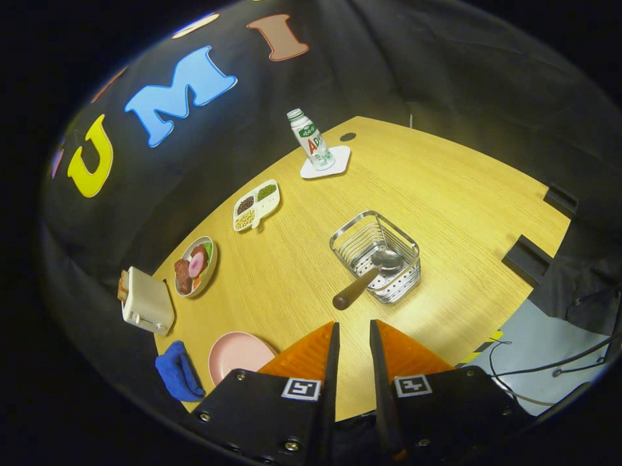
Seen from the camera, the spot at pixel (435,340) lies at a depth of 19.0 cm.
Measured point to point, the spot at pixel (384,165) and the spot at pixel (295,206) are 23.8 cm apart.
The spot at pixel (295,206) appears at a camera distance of 49.7 cm.
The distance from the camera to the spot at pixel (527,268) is 15.8 cm.
